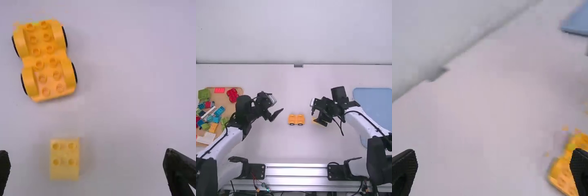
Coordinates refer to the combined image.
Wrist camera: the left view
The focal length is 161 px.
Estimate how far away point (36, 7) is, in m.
0.214
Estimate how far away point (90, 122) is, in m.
0.198
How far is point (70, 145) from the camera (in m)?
0.170
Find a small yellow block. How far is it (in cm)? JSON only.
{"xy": [64, 159], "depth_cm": 16.6}
